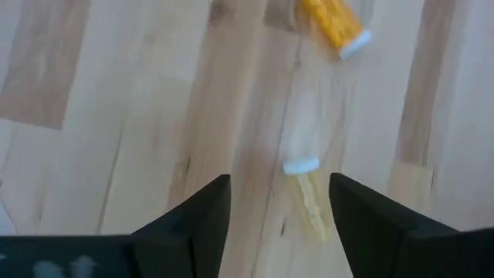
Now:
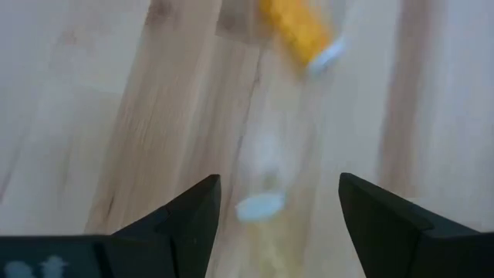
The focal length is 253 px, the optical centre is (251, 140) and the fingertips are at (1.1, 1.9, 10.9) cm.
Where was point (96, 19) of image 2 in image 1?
[169, 22]
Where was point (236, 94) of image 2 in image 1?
[280, 76]
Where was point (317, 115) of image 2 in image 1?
[347, 94]
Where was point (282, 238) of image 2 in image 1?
[318, 190]
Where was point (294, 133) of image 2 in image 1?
[328, 108]
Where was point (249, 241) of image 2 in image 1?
[292, 191]
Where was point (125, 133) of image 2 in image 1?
[195, 114]
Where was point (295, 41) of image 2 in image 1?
[328, 29]
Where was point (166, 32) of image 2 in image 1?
[224, 28]
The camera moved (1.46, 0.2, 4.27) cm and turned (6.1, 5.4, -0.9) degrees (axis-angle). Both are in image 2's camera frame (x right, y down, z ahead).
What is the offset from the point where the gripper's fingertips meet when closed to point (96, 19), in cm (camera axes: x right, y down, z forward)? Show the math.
Match in image 1: (169, 22)
Lens distortion: small
Without the rotation = (169, 22) rotated by (-6.1, -5.4, 0.9) degrees = (148, 49)
Disparity in x = 148 - 96 = 52 px
Pixels from centre = 148 - 251 = -103 px
Depth = (focal length · move right - pixels from centre · move ahead) / disparity = (253 · 1.46 - (-103) · 4.27) / 52 = (369.38 - (-439.81)) / 52 = 809.19 / 52 = 15.6 cm
Right of the camera ≈ -9.7 cm
Down from the camera ≈ -7.6 cm
Offset = (right, down, depth) - fingertips = (-9.7, -7.6, 15.6) - (1.1, 1.9, 10.9) = (-10.8, -9.5, 4.7) cm
Between the fingers? no
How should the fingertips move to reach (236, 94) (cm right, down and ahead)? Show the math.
Match in image 1: (280, 76)
Lens distortion: small
Without the rotation = (280, 76) rotated by (-6.1, -5.4, 0.9) degrees = (256, 105)
Disparity in x = 256 - 236 = 20 px
Pixels from centre = 256 - 251 = 5 px
Depth = (focal length · move right - pixels from centre · move ahead) / disparity = (253 · 1.46 - 5 · 4.27) / 20 = (369.38 - 21.35) / 20 = 348.03 / 20 = 17.4 cm
Right of the camera = (x - centre x) · depth / focal length = (236 - 251) · 17.4 / 253 = -1.0 cm
Down from the camera = (y - centre y) · depth / focal length = (94 - 140) · 17.4 / 253 = -3.2 cm
Offset = (right, down, depth) - fingertips = (-1.0, -3.2, 17.4) - (1.1, 1.9, 10.9) = (-2.1, -5.1, 6.5) cm
Between the fingers? no
